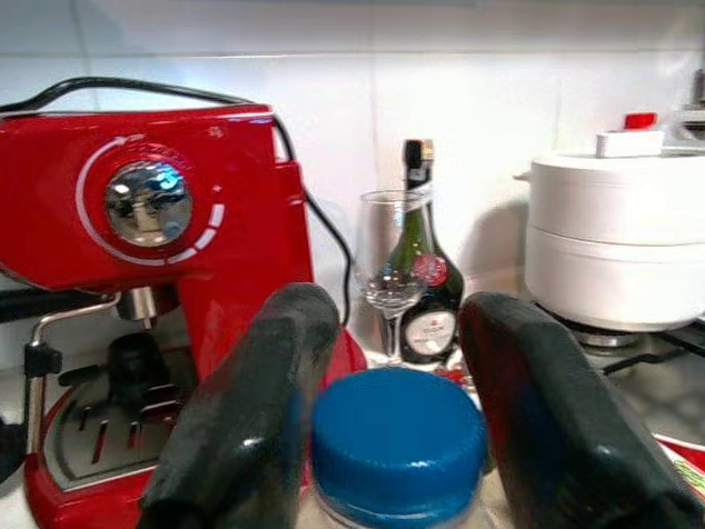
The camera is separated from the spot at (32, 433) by 293 mm.
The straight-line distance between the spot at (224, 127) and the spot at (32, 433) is 233 mm.
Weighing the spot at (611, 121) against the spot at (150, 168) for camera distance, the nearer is the spot at (150, 168).
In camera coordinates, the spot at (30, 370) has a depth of 281 mm.
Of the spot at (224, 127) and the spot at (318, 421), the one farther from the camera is the spot at (224, 127).
